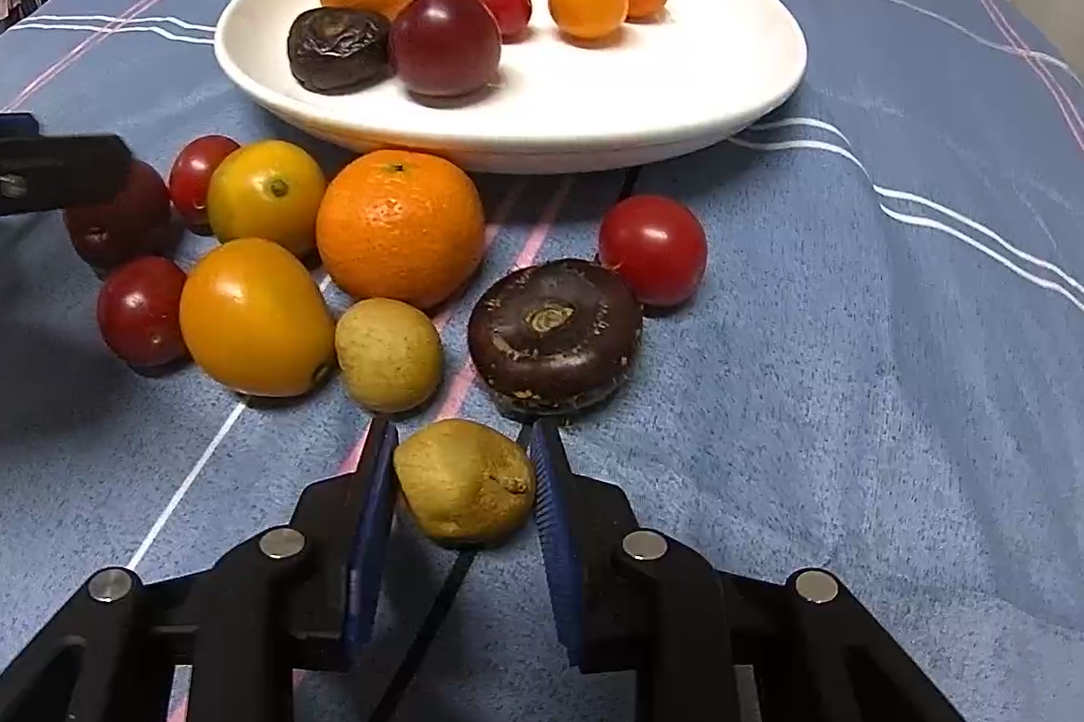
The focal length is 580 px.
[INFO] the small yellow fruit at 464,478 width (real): 1.0 in.
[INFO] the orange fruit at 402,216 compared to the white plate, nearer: The orange fruit.
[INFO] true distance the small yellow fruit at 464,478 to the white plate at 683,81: 7.6 in.
